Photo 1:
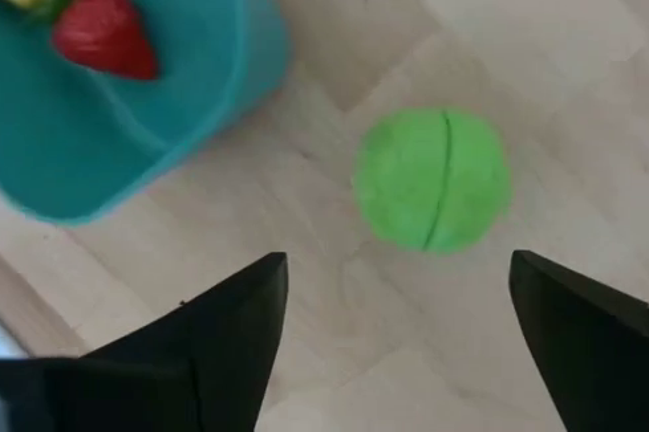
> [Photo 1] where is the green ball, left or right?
right
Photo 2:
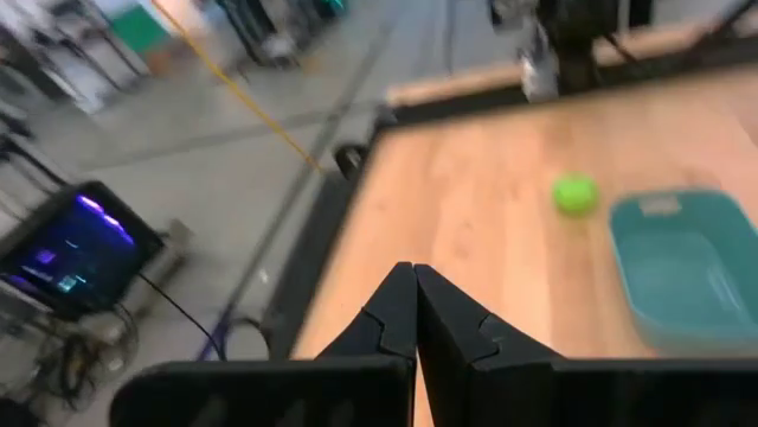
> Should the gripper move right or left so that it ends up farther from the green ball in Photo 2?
left
